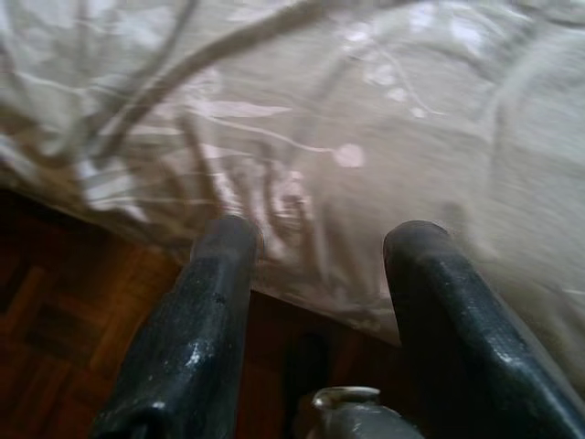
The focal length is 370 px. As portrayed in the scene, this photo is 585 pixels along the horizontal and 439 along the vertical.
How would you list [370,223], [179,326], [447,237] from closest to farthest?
[179,326] < [447,237] < [370,223]

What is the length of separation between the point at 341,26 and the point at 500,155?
167 millimetres

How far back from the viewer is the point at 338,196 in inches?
11.07

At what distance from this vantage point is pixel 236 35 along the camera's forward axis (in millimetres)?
302

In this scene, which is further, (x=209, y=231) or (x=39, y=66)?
(x=39, y=66)

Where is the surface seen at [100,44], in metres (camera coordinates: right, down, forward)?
(-0.161, -0.144, 0.300)

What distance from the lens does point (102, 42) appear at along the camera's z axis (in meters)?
0.300

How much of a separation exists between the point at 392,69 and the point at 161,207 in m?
0.222

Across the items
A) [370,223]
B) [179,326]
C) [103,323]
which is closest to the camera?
[179,326]

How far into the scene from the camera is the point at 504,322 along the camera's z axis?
2.33 inches

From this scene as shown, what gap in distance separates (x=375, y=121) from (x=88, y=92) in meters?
0.234

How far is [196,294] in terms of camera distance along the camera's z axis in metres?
0.064

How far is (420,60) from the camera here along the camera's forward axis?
11.86 inches

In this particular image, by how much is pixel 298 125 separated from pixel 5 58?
250 mm

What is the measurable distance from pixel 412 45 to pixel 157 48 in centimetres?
21.2

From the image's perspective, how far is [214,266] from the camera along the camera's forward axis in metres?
0.070

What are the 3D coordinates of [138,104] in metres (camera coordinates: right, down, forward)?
(-0.125, -0.091, 0.292)

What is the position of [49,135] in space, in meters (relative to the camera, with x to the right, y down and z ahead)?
(-0.200, -0.067, 0.296)

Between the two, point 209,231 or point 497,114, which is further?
point 497,114

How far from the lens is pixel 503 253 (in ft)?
0.886

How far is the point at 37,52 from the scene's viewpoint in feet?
0.992

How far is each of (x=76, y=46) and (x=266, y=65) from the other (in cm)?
16.0

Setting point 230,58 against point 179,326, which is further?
point 230,58
